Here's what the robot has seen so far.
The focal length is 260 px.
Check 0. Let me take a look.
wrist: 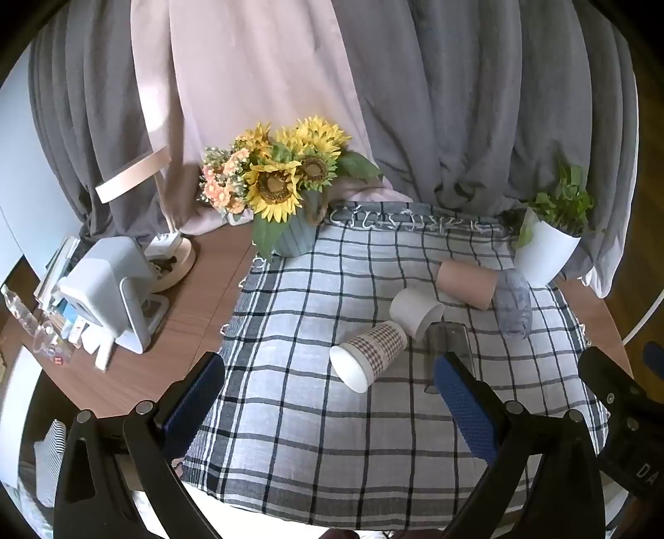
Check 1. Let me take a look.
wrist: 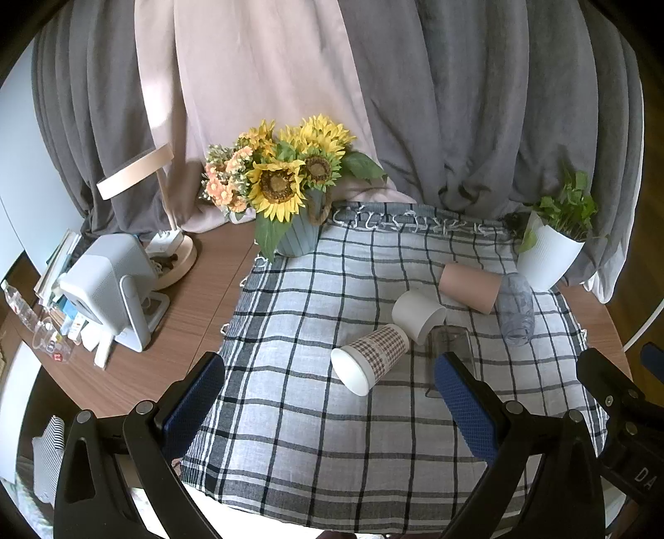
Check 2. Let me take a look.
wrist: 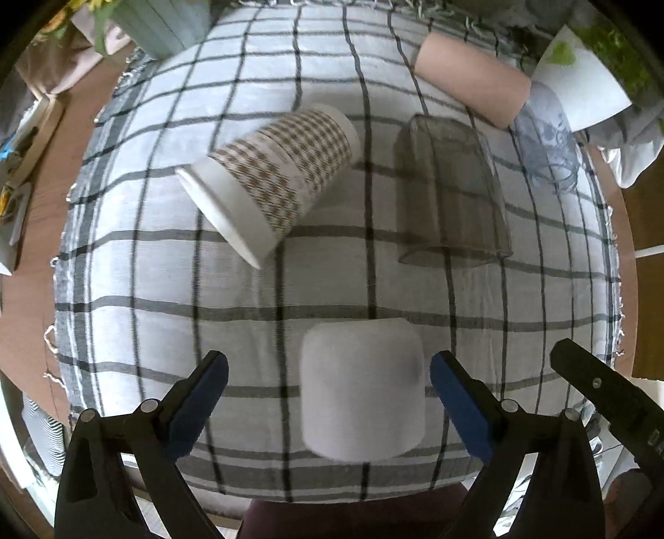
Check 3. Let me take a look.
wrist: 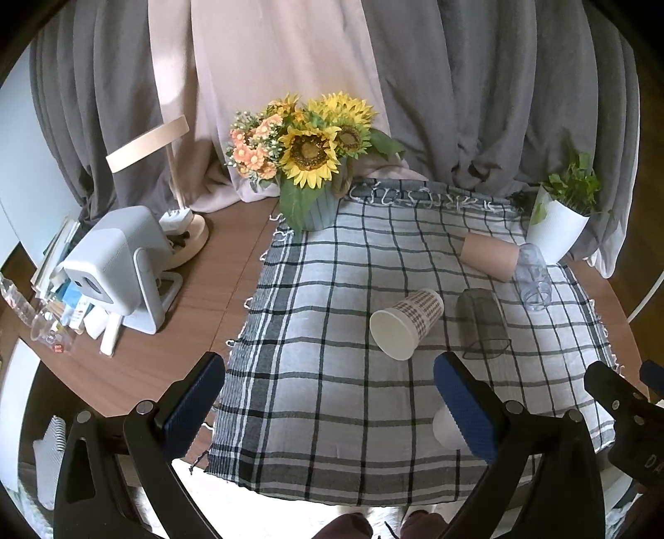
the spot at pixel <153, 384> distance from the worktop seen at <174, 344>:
80 millimeters
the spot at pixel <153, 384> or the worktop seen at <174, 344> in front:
The spot at pixel <153, 384>
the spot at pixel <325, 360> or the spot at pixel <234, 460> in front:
The spot at pixel <234, 460>
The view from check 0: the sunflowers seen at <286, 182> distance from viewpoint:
345 millimeters
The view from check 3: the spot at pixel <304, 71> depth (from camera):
395 millimeters
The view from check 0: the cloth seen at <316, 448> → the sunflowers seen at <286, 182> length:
366 millimeters
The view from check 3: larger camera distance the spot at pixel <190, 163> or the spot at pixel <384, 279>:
The spot at pixel <190, 163>
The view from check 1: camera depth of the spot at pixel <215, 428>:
292 millimeters
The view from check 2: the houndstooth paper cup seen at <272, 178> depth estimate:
109 millimeters
